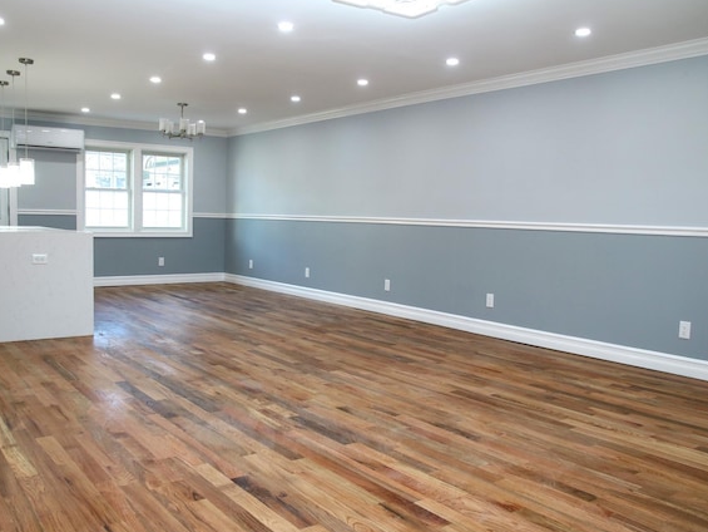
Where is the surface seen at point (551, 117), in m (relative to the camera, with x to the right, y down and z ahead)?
(1.77, -1.33, 5.31)

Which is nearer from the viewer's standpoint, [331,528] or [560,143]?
[331,528]

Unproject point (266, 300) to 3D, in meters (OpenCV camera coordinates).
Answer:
(-1.16, 0.46, 7.79)

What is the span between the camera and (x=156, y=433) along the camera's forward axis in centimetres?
302

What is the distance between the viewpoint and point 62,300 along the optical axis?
17.3 feet

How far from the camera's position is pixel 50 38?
4.63 meters

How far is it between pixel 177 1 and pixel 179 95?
325cm

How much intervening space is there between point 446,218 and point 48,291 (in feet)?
12.8

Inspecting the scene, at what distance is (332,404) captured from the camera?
141 inches

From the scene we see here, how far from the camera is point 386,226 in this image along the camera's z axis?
6952 millimetres

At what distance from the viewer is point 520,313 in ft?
18.2

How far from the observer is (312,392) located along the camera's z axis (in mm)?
3826

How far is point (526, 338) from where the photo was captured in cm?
549

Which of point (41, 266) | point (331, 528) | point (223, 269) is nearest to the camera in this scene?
point (331, 528)

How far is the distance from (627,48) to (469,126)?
5.66ft

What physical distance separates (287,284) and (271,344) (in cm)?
340

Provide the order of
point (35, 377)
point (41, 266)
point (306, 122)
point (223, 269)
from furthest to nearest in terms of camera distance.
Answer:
1. point (223, 269)
2. point (306, 122)
3. point (41, 266)
4. point (35, 377)

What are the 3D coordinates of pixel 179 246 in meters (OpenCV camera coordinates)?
(-2.82, -0.31, 9.52)

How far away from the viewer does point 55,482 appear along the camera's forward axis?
8.01 feet

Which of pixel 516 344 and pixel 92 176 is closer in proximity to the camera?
pixel 516 344

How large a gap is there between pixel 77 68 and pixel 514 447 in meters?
5.19

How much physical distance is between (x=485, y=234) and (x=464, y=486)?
365 cm

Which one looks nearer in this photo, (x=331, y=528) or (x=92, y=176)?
(x=331, y=528)
